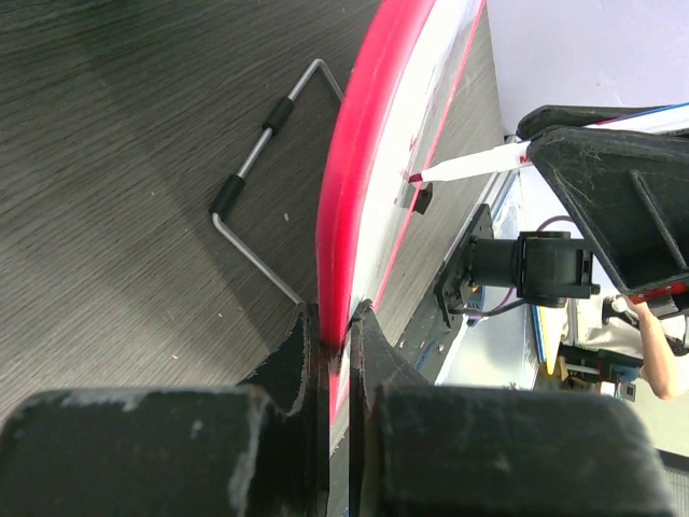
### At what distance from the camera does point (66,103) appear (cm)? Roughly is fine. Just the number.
18

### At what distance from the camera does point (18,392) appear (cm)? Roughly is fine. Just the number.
17

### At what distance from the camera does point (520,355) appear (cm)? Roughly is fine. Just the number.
86

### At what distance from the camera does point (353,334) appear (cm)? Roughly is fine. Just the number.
11

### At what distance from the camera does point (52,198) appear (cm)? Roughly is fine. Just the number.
17

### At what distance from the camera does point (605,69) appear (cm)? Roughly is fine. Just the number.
60

